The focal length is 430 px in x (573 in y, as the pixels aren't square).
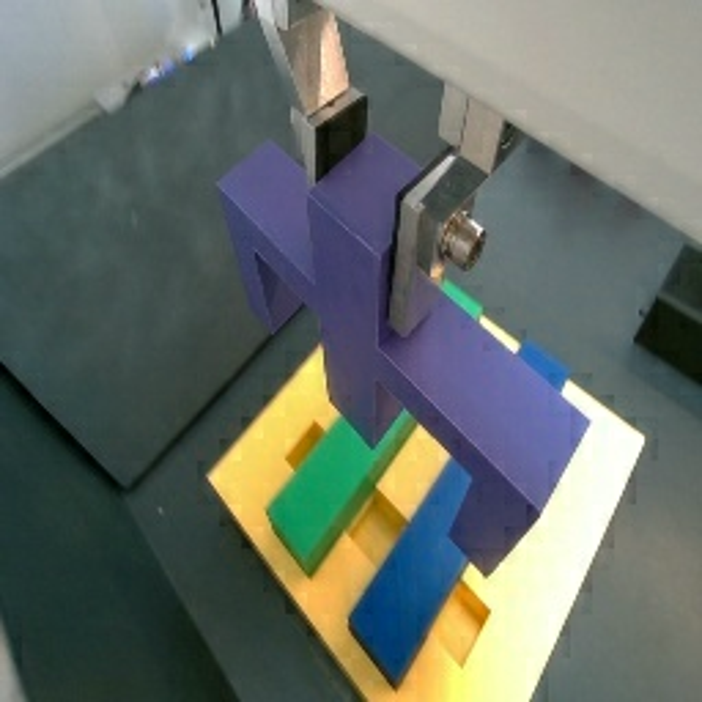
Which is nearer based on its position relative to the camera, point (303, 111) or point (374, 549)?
point (303, 111)

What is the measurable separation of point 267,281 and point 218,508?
0.700 feet

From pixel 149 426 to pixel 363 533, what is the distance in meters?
0.205

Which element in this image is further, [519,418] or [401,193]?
[519,418]

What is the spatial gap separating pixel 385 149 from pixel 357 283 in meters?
0.036

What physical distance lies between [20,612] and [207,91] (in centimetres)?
34.8

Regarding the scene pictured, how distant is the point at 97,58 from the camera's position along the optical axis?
75.9cm

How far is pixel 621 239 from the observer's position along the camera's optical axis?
0.474 m

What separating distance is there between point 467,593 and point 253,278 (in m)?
0.207

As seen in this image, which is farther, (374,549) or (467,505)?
(374,549)

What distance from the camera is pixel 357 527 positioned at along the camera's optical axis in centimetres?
32.5

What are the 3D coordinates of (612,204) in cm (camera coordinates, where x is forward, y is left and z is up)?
(49.9, -31.7, 13.2)

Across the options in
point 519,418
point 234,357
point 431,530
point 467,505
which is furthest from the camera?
point 234,357

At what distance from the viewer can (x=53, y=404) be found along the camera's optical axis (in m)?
0.347

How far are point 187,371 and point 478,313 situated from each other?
0.261m

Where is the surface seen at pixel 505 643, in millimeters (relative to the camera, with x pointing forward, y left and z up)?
(258, -99, -131)

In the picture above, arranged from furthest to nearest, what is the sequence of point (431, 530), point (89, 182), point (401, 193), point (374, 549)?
point (89, 182), point (374, 549), point (431, 530), point (401, 193)

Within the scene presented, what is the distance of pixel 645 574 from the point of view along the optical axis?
1.043ft

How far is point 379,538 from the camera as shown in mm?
320

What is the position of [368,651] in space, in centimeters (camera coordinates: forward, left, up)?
(24.5, -1.5, -12.8)

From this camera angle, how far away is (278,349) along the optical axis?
0.441m

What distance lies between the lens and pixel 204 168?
0.406 metres

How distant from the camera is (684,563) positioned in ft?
1.049
